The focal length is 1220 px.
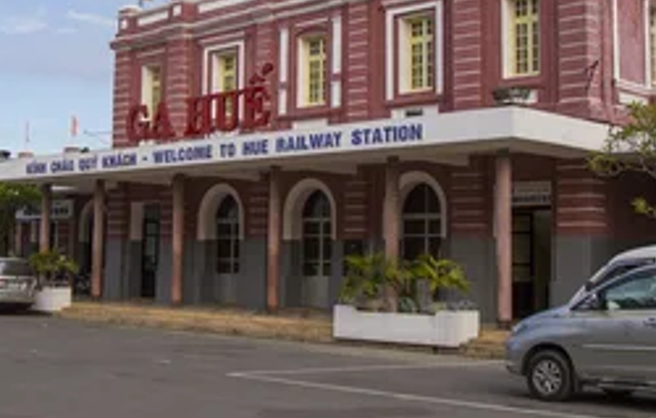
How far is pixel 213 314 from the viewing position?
28.5 meters

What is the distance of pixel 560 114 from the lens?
24.5 meters

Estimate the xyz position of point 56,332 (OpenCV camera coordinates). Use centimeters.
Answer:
(-545, 247, 2452)

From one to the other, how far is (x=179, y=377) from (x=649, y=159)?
10.5 m

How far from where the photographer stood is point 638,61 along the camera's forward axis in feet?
87.2

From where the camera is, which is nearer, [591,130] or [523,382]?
[523,382]

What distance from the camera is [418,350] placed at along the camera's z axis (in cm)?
2259

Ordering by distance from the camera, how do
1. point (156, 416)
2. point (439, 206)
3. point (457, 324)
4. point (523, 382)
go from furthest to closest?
point (439, 206) > point (457, 324) > point (523, 382) > point (156, 416)

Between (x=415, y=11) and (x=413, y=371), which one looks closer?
(x=413, y=371)

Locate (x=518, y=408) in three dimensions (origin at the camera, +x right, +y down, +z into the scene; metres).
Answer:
(2.02, 2.12, 13.55)

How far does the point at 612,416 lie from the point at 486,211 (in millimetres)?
13808

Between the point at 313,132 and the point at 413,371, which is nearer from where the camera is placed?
the point at 413,371

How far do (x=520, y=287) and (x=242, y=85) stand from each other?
31.3 feet

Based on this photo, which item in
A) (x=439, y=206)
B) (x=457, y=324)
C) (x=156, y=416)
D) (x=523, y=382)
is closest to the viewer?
(x=156, y=416)

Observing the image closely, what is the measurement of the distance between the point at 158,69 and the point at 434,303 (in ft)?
50.5

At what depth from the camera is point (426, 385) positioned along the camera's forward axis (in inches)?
631

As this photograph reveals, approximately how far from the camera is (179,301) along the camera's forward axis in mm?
30993

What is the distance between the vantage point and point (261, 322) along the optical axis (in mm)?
26456

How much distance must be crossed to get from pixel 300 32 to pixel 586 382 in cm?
1862

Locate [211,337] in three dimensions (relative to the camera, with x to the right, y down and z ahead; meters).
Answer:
(-2.34, 2.55, 24.62)

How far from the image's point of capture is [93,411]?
472 inches

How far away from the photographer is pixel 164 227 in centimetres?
3520

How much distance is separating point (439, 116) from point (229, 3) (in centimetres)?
1175
